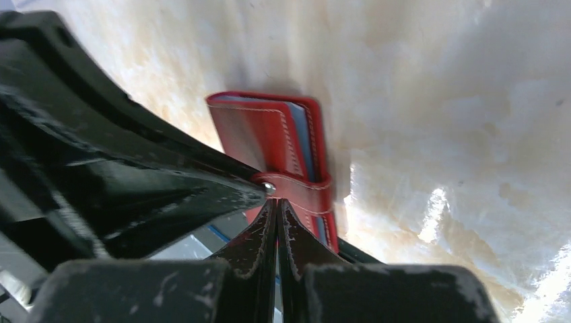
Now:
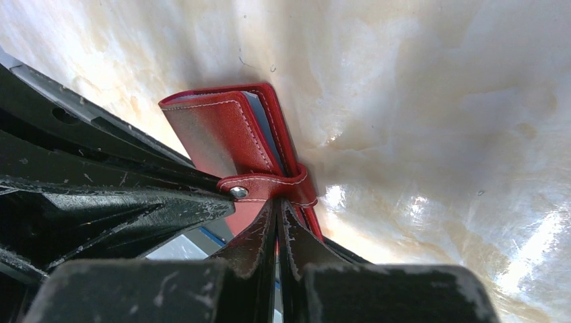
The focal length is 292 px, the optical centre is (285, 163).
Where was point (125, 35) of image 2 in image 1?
[165, 51]
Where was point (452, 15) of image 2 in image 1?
[430, 40]
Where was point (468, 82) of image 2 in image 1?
[445, 90]
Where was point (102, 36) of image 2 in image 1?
[144, 52]
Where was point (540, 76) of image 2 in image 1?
[496, 85]
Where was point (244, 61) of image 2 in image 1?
[269, 75]
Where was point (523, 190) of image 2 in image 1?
[492, 180]
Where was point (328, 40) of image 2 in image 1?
[337, 57]
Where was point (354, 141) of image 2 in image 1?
[357, 142]
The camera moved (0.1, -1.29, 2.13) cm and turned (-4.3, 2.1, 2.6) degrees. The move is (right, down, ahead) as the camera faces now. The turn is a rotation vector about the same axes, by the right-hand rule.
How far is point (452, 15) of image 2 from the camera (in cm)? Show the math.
Same point in image 1: (430, 40)
Lens distortion: small
Without the rotation = (430, 40) rotated by (4.3, -2.1, -2.6) degrees = (416, 9)
Disparity in x = 416 - 452 = -36 px
Pixels from centre = 416 - 285 = 131 px
Depth = (focal length * move right - pixels from centre * move ahead) / disparity = (292 * 0.1 - 131 * 2.13) / (-36) = (29.2 - 279.03) / (-36) = -249.83 / (-36) = 6.9 cm
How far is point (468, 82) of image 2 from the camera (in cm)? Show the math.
Same point in image 1: (445, 90)
Lens distortion: small
Without the rotation = (445, 90) rotated by (4.3, -2.1, -2.6) degrees = (431, 61)
Disparity in x = 431 - 468 = -37 px
Pixels from centre = 431 - 285 = 146 px
Depth = (focal length * move right - pixels from centre * move ahead) / disparity = (292 * 0.1 - 146 * 2.13) / (-37) = (29.2 - 310.98) / (-37) = -281.78 / (-37) = 7.6 cm
